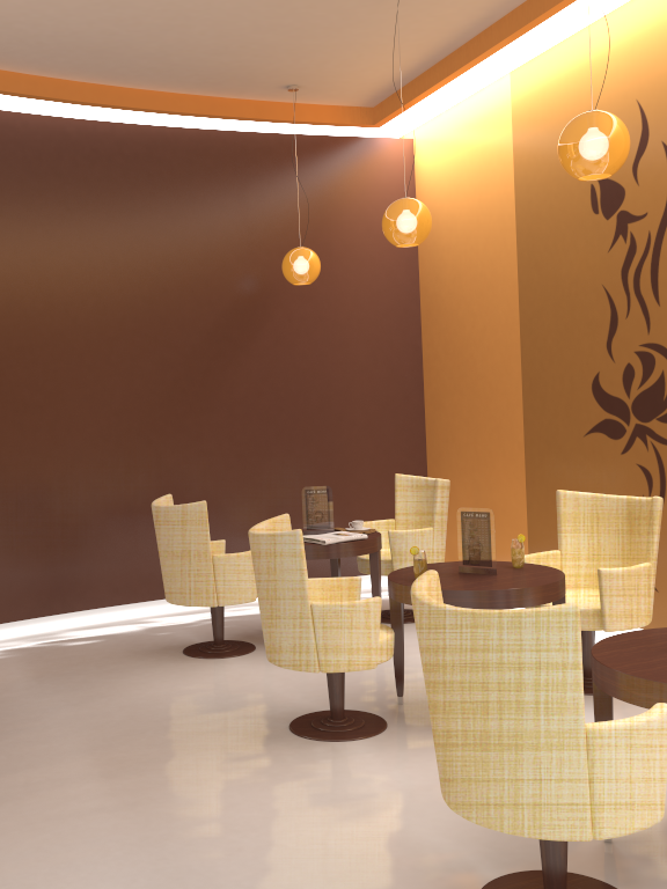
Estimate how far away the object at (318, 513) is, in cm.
702.1
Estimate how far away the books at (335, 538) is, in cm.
673.4
